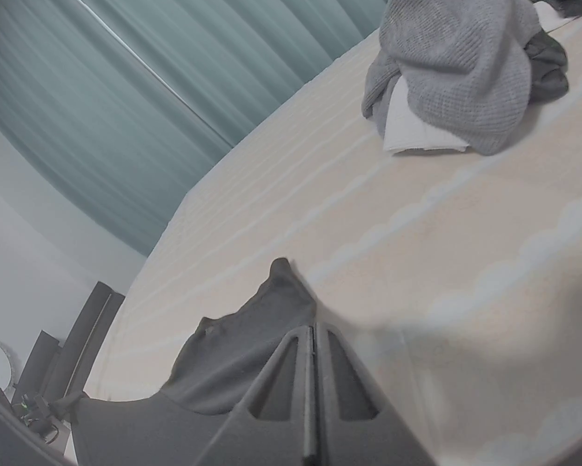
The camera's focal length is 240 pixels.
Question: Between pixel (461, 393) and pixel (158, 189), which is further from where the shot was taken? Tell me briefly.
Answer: Pixel (158, 189), I'd say.

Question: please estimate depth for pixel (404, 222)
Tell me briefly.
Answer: Close to 16 cm.

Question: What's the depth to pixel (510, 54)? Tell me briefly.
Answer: 9 cm from the camera.

